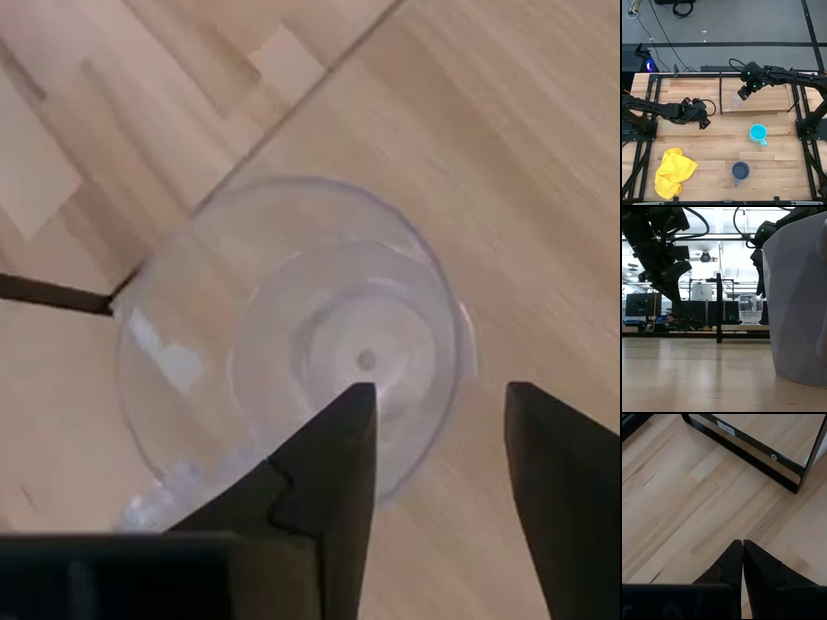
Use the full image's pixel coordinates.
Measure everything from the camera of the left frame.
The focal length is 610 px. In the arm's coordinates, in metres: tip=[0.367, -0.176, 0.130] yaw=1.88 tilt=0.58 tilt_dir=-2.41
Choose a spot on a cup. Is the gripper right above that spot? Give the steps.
Cup: at (365, 336)
Spot straight below the gripper: (498, 403)
Gap right in the picture ≈ -0.043 m
Gap up in the picture ≈ 0.021 m
Picture right, in the arm's axes = (cos(yaw), sin(yaw)) = (cos(1.88), sin(1.88)) = (-0.304, 0.953)
Picture up, in the arm's axes = (-sin(yaw), cos(yaw)) = (-0.953, -0.304)
Move = gap right × picture right + gap up × picture up = -0.043 × (-0.304, 0.953) + 0.021 × (-0.953, -0.304) = (-0.007, -0.047) m
Goal = tip + move = (0.367, -0.176) + (-0.007, -0.047) = (0.360, -0.223) m
Length of the move = √((-0.007)² + (-0.047)²) = 0.048 m
Lined up (within 0.02 m)? 0.048 ≥ 0.02, so no
